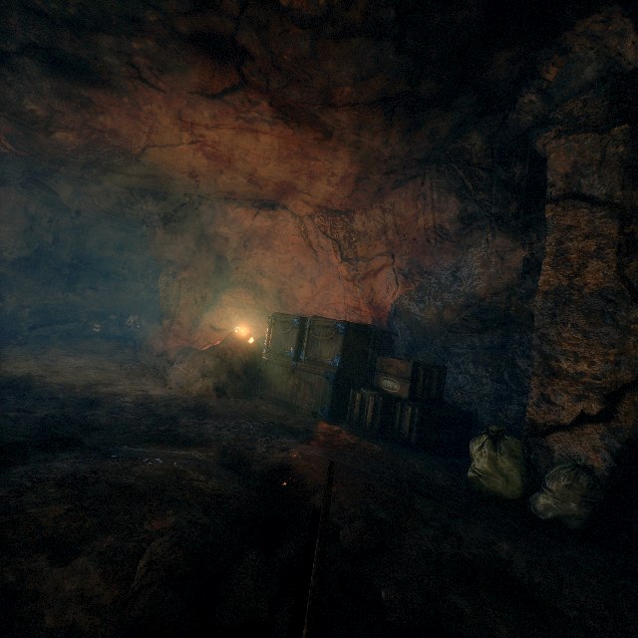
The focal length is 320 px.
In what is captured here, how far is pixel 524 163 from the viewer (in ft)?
15.2

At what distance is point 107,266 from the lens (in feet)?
49.6

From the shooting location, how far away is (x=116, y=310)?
1697 cm

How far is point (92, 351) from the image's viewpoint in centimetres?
1028

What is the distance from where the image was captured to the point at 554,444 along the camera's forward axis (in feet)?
10.6

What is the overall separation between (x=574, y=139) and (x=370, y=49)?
2.52 metres

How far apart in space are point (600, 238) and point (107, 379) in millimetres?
7980

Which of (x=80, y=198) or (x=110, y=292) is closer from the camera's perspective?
(x=80, y=198)

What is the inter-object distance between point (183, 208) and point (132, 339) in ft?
28.9

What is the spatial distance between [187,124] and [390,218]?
4676 mm

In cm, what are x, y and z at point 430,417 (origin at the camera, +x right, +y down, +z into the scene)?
(167, 147, 479)

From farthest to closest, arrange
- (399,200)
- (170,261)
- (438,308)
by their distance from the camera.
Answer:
1. (170,261)
2. (399,200)
3. (438,308)

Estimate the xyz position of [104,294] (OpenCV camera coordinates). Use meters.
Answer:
(-10.59, -1.20, 15.72)

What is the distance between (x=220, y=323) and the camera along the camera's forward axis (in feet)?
34.7

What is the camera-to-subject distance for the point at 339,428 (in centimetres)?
524

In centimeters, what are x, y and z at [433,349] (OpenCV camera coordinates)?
(253, 68, 708)

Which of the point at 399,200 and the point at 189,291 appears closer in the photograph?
the point at 399,200

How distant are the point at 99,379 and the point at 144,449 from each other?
375 centimetres

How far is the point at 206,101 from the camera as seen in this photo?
5.11 m

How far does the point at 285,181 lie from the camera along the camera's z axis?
7781mm

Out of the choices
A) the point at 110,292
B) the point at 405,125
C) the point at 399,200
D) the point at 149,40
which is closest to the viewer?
the point at 149,40

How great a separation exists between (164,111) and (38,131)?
251cm

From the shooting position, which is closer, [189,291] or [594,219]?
[594,219]
